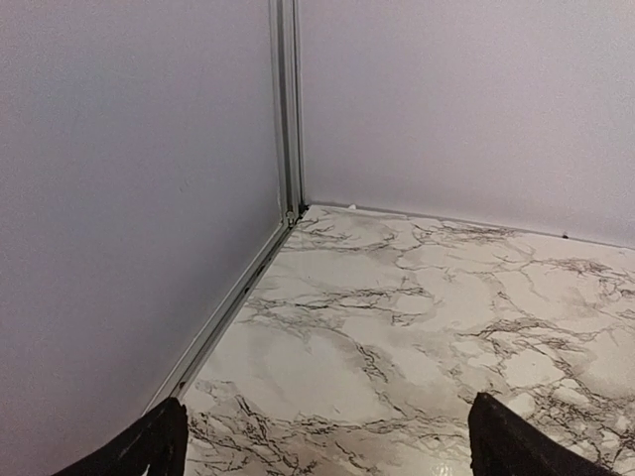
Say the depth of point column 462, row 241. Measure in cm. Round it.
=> Around 40 centimetres
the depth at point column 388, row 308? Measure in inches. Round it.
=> Around 12 inches
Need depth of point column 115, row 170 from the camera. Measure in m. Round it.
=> Around 0.21 metres
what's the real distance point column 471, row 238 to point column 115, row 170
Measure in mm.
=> Around 396 millimetres
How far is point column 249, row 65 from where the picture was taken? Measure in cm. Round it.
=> Around 36 centimetres
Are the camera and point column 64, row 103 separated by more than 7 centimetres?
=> Yes
